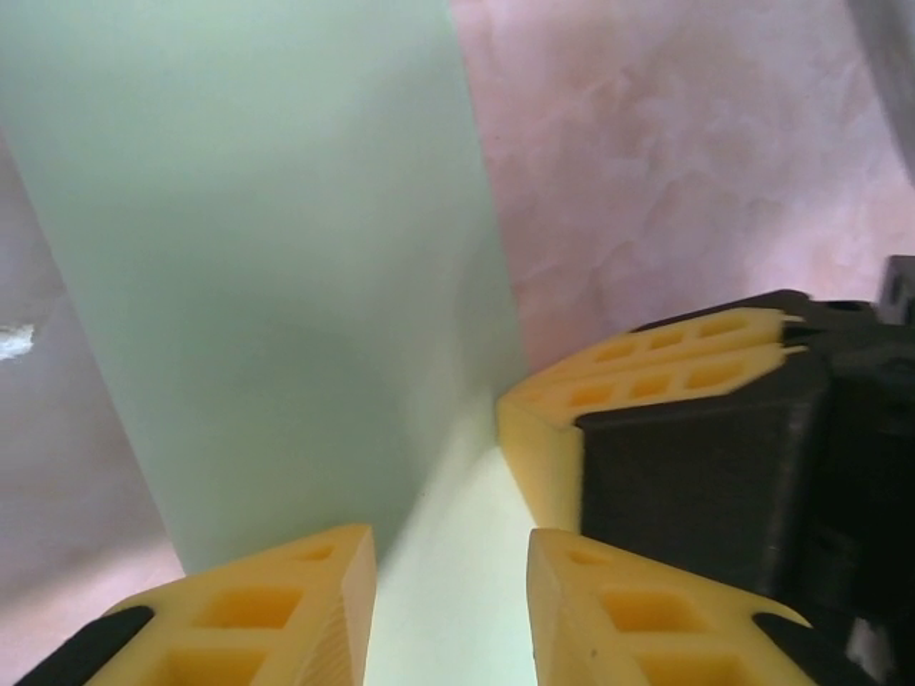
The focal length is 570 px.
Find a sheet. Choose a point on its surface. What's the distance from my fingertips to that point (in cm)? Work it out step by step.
Where the fingertips would meet: at (453, 553), depth ≈ 9.4 cm
Sheet: at (288, 257), depth ≈ 10.8 cm
Ahead = object depth − fingertip depth = 10.8 − 9.4 = 1.4 cm
Right of the fingertips ≈ -3.2 cm
Down from the fingertips ≈ -5.2 cm
Total distance = √(ahead² + right² + down²) = √(1.4² + (-3.2)² + (-5.2)²) = 6.3 cm
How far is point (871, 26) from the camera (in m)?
0.195
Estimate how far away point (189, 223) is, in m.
0.099
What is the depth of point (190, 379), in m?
0.103
